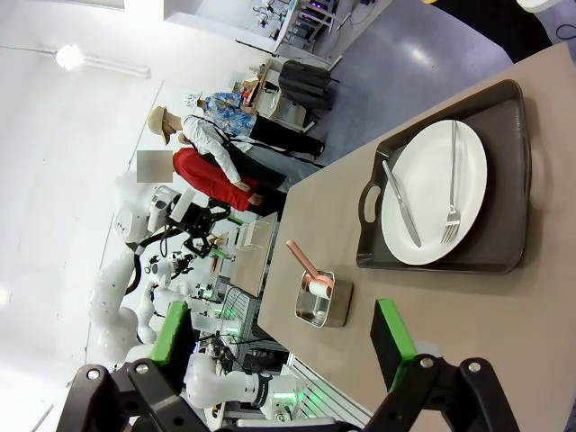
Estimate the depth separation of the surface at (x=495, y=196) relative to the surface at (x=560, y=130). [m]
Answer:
~0.09 m.
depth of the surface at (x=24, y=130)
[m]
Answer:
~3.42 m.
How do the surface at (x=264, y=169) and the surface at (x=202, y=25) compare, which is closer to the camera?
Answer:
The surface at (x=264, y=169).
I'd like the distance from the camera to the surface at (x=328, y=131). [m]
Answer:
~3.85 m.
